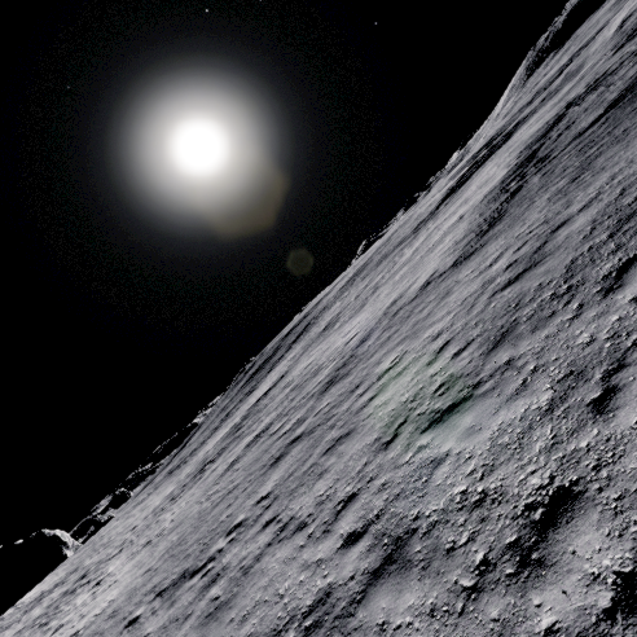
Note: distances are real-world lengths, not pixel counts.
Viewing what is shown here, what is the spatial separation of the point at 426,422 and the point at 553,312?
2.80 m

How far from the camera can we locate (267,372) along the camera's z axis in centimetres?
5895

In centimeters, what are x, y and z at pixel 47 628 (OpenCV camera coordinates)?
(-1464, 1668, 2388)

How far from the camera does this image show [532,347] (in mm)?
6402

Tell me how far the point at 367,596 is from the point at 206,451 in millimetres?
40465

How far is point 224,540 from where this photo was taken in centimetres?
1148

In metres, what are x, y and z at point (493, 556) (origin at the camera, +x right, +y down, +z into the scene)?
(1.66, 2.22, 4.03)

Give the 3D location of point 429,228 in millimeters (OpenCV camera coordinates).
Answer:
(8841, -7228, 32363)

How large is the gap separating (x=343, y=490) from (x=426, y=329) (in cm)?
552

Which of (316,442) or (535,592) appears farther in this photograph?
(316,442)

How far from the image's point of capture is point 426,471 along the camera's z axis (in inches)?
239

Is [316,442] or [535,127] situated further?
[535,127]

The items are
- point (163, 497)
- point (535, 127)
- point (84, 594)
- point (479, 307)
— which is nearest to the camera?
point (479, 307)

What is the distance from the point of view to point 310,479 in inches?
389

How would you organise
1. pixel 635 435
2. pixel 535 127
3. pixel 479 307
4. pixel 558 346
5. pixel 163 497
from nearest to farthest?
pixel 635 435 < pixel 558 346 < pixel 479 307 < pixel 535 127 < pixel 163 497

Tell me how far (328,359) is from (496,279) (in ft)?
46.1

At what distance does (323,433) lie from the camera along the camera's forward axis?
1212 cm

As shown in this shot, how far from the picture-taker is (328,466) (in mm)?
9577

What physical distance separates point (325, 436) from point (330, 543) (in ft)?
16.0

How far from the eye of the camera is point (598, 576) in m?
3.14

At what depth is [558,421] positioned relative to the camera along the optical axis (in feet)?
15.4

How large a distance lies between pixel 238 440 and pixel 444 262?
17.7 metres
